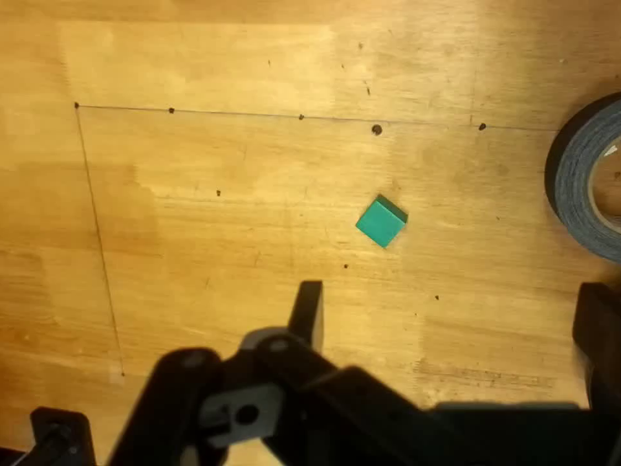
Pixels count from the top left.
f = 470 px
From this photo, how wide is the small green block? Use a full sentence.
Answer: A grasp on the small green block requires a jaw opening of about 0.036 meters.
